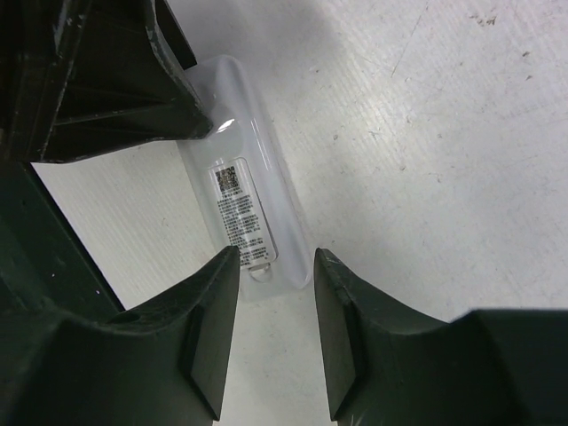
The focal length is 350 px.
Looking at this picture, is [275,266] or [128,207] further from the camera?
[128,207]

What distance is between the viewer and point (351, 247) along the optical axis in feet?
0.65

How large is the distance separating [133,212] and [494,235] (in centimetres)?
20.9

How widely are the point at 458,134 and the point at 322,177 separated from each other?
74 millimetres

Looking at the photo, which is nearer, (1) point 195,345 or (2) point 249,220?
(1) point 195,345

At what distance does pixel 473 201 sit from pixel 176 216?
16.9 centimetres

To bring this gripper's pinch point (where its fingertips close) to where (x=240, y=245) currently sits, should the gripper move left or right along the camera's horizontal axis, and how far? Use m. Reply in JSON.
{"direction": "left", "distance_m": 0.019}

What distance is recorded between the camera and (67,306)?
0.774 ft

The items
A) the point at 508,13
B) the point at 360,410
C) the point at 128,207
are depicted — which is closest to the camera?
the point at 360,410

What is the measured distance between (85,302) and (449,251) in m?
0.23

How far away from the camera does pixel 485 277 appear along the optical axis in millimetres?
188

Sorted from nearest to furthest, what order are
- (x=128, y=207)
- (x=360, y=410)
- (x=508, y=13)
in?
1. (x=360, y=410)
2. (x=508, y=13)
3. (x=128, y=207)

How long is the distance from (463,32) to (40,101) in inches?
7.32

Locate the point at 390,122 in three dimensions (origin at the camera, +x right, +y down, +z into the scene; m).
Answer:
(0.057, -0.048, 0.185)

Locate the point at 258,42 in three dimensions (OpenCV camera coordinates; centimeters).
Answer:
(-1.3, -9.3, 19.0)

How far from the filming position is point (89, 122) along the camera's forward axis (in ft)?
0.44

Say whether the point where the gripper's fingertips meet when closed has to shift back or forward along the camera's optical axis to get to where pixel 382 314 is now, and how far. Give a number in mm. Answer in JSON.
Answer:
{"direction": "back", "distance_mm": 72}

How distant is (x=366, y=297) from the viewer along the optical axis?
9.0cm

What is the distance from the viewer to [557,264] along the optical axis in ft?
0.59

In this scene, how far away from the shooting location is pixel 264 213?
18.2 cm

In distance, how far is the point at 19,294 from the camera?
24.0 centimetres

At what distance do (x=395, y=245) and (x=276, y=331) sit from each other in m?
0.09

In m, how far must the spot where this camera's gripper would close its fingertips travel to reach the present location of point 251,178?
0.05

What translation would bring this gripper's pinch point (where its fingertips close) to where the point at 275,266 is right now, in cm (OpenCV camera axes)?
(-0.1, 1.0, 3.5)

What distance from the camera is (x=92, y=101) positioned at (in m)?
0.12

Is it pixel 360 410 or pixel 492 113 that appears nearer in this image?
pixel 360 410

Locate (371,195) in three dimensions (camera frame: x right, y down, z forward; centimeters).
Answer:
(4.9, -0.9, 19.2)
